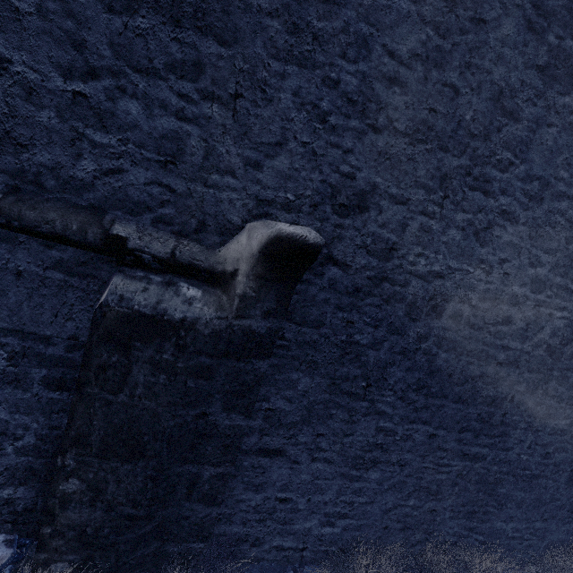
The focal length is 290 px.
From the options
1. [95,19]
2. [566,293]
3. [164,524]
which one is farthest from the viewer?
[566,293]

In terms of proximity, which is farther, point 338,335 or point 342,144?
point 338,335

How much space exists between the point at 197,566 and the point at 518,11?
5.39 meters

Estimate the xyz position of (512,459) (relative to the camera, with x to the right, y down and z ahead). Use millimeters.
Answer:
(2793, 2140, 3539)

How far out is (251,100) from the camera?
201 centimetres

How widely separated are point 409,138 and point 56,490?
12.2 ft

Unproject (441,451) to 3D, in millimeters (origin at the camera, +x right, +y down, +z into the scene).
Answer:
(1745, 1856, 3219)

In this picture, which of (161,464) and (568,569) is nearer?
(161,464)

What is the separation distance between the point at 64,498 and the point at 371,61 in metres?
3.87

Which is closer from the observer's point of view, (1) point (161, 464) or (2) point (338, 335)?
(1) point (161, 464)

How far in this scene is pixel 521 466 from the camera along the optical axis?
360cm

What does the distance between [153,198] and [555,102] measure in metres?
3.58

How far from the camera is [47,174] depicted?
1.80 m

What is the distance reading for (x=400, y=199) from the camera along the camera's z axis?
2.43 m

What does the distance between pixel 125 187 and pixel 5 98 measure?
0.73 metres

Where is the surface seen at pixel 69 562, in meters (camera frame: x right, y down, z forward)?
(-1.61, 2.05, 2.12)

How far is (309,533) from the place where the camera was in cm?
300

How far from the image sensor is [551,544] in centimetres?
400

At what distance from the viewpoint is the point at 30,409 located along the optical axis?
214 centimetres

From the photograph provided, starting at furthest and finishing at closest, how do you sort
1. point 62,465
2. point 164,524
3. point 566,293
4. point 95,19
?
point 566,293, point 164,524, point 62,465, point 95,19

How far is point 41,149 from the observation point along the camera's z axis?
5.79ft

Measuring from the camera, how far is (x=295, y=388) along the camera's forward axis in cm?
260

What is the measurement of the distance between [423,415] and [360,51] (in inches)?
133
